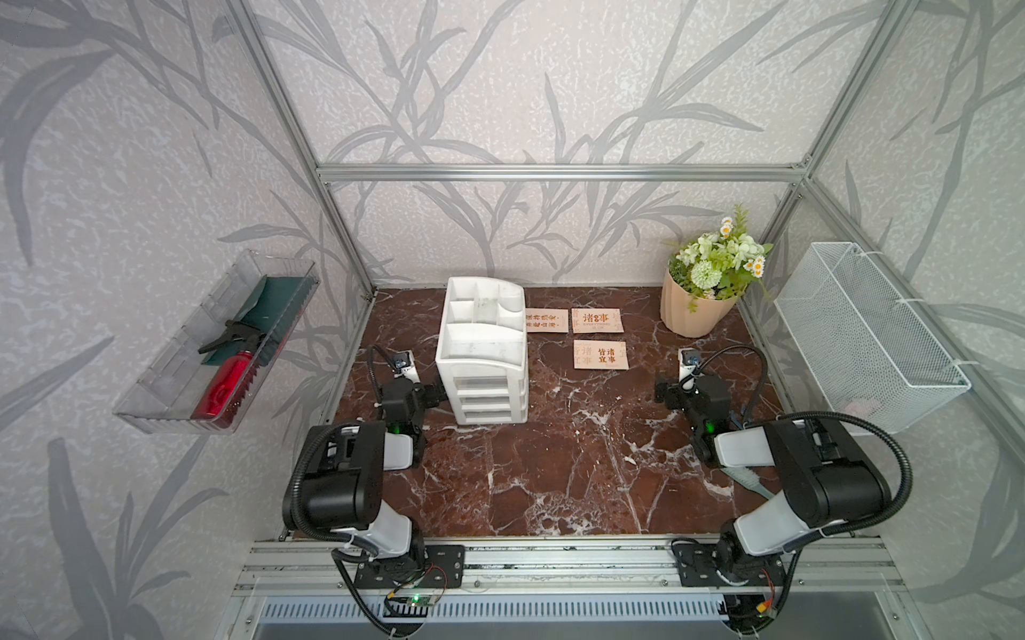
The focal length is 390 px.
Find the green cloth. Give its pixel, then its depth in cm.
(271, 308), 75.2 cm
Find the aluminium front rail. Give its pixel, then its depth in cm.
(622, 567), 76.3 cm
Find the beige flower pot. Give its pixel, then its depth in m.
(677, 317), 1.039 m
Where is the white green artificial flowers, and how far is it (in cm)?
(720, 264), 84.2 cm
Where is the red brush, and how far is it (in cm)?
(226, 394), 59.1 cm
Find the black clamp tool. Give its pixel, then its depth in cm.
(252, 336), 66.7 cm
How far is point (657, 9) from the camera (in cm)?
73.6
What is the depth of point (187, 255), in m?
0.64
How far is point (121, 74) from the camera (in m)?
0.53
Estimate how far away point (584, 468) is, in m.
0.88
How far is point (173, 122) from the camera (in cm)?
61.1
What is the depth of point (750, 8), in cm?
73.7
